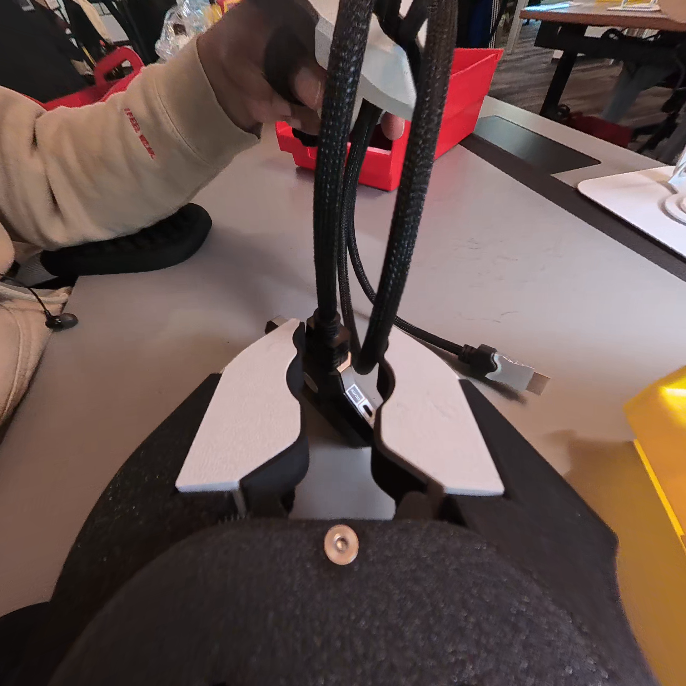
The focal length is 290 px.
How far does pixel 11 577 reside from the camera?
154 millimetres

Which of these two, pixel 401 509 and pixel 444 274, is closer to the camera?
pixel 401 509

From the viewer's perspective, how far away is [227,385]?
88mm

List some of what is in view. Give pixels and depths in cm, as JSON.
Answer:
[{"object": "loose silver HDMI plug", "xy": [512, 374], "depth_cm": 19.6}, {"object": "red bin", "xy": [464, 111], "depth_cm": 43.5}, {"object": "grey table", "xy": [482, 267], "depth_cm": 28.6}]

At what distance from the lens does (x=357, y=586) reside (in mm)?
45

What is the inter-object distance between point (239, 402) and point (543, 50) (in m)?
6.810

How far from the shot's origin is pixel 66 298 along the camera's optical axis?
0.983 feet

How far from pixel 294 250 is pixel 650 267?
34.9 centimetres

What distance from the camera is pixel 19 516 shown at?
6.80 inches

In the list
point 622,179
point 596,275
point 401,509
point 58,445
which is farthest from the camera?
point 622,179

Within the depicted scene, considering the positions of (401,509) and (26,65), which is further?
(26,65)

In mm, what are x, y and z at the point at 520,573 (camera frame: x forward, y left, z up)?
(47, -29, -37)

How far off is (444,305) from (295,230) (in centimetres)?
20.4

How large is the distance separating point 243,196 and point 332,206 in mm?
398

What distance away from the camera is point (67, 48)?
294.4 centimetres

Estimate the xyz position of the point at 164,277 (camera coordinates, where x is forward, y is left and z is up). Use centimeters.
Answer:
(31.1, 19.3, 7.1)

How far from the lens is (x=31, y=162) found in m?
0.264

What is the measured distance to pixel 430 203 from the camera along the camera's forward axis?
1.213 feet
